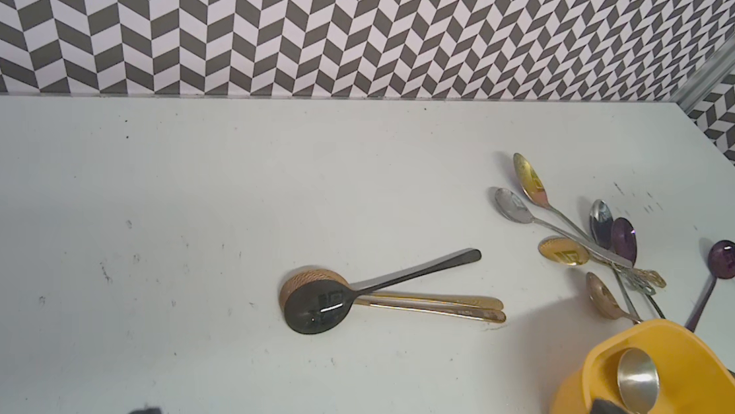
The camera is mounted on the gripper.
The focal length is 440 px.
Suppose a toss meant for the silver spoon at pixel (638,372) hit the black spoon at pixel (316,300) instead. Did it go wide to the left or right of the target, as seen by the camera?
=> Left.
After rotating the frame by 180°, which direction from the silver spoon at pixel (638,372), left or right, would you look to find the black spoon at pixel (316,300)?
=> Right.
